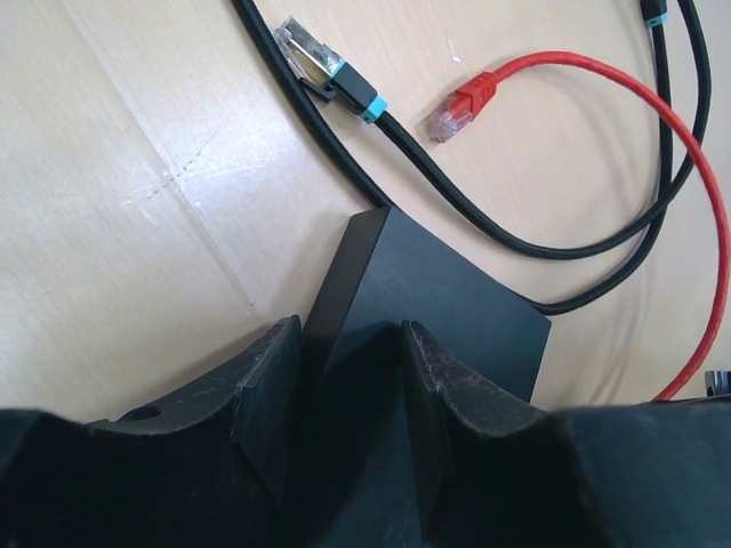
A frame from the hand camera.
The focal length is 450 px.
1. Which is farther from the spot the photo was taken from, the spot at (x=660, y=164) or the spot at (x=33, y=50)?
spot at (x=660, y=164)
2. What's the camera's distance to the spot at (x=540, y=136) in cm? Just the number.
23.2
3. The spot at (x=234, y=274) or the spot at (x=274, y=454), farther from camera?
spot at (x=234, y=274)
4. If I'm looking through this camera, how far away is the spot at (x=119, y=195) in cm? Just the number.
12.3
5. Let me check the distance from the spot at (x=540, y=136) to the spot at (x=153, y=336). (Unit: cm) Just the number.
20.5
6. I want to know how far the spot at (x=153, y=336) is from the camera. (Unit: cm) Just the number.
12.8
